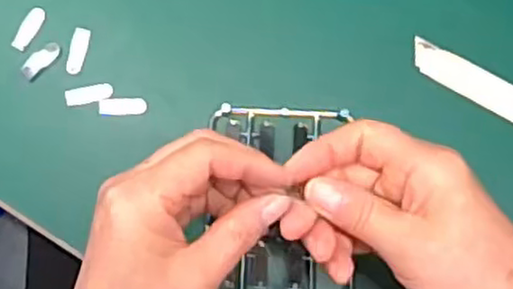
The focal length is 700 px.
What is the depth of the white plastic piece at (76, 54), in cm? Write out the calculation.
Endpoints: (84, 28), (71, 75)
Real size ≈ 3.0 cm
Size in the image = √((84 - 71)² + (75 - 28)²) = 49 px
Distance from the camera = focal length · real size / size in the image = 700 · 3.0 / 49 = 42.9 cm
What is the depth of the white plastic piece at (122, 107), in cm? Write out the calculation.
Endpoints: (98, 107), (147, 107)
Real size ≈ 3.0 cm
Size in the image = 147 - 98 = 49 px
Distance from the camera = focal length · real size / size in the image = 700 · 3.0 / 49 = 42.9 cm
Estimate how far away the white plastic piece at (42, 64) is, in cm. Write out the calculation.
Endpoints: (23, 75), (58, 45)
Real size ≈ 2.8 cm
Size in the image = √((58 - 23)² + (75 - 45)²) = 46 px
Distance from the camera = focal length · real size / size in the image = 700 · 2.8 / 46 = 42.6 cm
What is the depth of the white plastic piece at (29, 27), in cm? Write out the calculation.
Endpoints: (41, 8), (16, 51)
Real size ≈ 3.0 cm
Size in the image = √((41 - 16)² + (51 - 8)²) = 50 px
Distance from the camera = focal length · real size / size in the image = 700 · 3.0 / 50 = 42.0 cm
